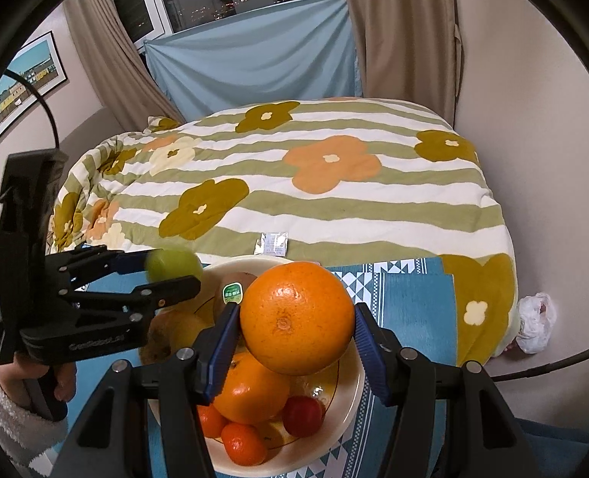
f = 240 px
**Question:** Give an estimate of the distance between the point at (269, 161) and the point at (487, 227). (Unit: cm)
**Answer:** 63.1 cm.

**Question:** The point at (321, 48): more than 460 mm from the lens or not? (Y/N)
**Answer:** Y.

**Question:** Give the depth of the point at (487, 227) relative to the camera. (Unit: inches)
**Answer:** 15.5 in.

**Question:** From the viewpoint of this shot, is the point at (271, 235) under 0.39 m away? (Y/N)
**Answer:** N.

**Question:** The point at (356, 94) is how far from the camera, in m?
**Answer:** 1.137 m.

